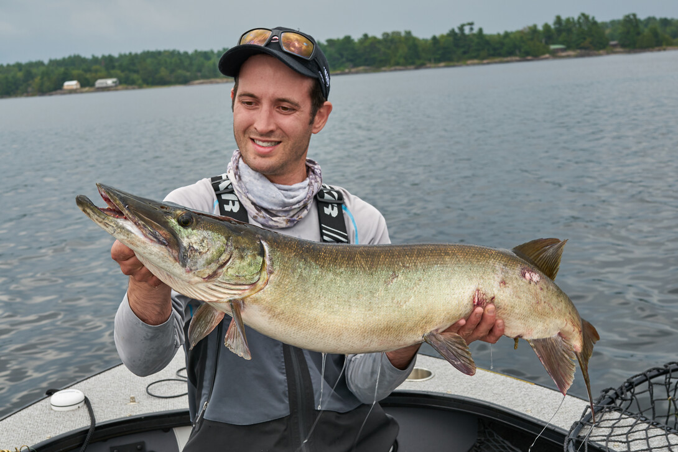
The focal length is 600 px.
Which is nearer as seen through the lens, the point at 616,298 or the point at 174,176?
the point at 616,298

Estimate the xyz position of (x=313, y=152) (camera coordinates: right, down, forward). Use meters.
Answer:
(-0.94, -2.75, 22.12)

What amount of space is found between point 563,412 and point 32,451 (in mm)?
3118

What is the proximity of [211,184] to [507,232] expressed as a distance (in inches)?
369

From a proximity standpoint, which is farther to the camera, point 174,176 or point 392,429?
point 174,176

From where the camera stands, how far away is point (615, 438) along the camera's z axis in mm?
3219

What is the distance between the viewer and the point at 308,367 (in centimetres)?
272

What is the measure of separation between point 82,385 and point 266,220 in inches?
91.3

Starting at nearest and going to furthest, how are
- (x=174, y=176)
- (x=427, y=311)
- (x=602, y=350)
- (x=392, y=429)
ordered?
1. (x=427, y=311)
2. (x=392, y=429)
3. (x=602, y=350)
4. (x=174, y=176)

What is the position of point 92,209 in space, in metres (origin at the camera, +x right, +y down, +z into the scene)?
(-0.83, -0.05, 2.01)

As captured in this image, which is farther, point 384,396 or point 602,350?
point 602,350

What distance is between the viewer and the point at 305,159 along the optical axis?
122 inches

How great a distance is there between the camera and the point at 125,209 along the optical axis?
6.85 ft

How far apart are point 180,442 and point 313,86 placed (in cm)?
241

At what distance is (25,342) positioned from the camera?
847 cm

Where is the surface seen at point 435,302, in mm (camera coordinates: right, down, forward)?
(402, 318, 2477)

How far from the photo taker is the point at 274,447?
2.61 m

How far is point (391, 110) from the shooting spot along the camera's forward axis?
35781 millimetres

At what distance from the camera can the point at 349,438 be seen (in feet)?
9.12

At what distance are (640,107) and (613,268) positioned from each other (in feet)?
68.8

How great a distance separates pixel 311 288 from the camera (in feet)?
7.58

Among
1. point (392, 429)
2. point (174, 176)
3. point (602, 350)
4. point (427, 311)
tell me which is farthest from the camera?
point (174, 176)

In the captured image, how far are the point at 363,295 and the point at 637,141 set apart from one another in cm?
1926
